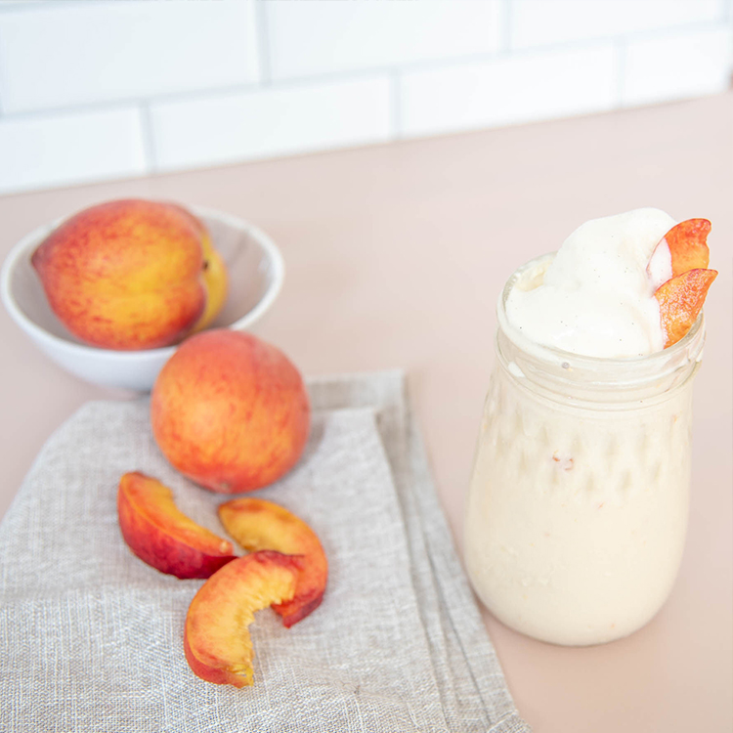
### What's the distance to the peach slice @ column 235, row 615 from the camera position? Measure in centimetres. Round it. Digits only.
48

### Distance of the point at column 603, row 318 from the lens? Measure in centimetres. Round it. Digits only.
42

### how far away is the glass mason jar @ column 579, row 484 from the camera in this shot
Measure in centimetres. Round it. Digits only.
44

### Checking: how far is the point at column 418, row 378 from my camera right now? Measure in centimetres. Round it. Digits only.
64

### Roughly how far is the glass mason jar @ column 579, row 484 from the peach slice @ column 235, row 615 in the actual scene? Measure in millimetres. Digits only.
139

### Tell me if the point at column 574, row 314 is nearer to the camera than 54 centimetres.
Yes

